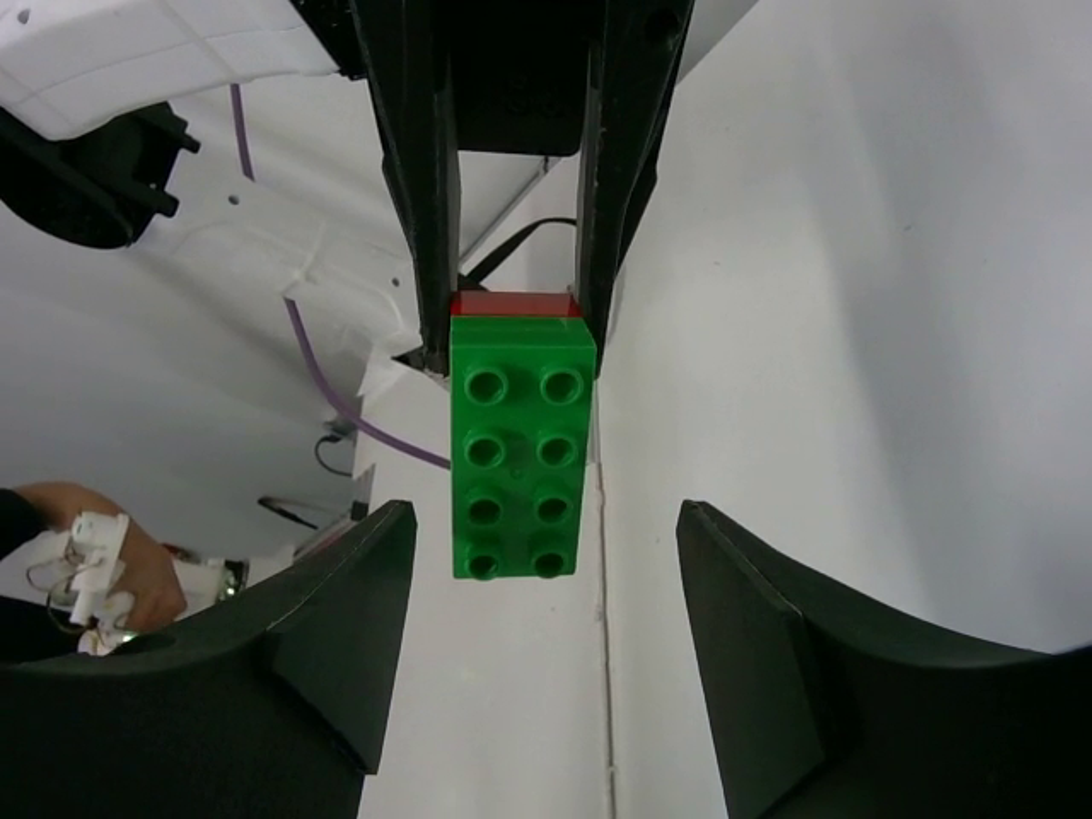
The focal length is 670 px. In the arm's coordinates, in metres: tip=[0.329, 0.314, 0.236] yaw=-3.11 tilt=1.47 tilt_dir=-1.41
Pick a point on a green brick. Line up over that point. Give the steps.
Green brick: at (521, 371)
Going straight down, the gripper lands at: (572, 523)
Gap right in the image ≈ 0.015 m, ignoring height (the point only appears left of the landing spot because of the viewpoint)
Gap up in the image ≈ 0.024 m
Image right, in the arm's axes = (cos(yaw), sin(yaw)) = (cos(-3.11), sin(-3.11)) = (-1.000, -0.032)
Image up, in the arm's axes = (-sin(yaw), cos(yaw)) = (0.032, -1.000)
Move = gap right × image right + gap up × image up = 0.015 × (-1.000, -0.032) + 0.024 × (0.032, -1.000) = (-0.014, -0.024) m
Goal = tip + move = (0.329, 0.314) + (-0.014, -0.024) = (0.315, 0.290) m
Length of the move = √((-0.014)² + (-0.024)²) = 0.028 m
Lined up before the move (within 0.02 m)? 0.028 ≥ 0.02, so no
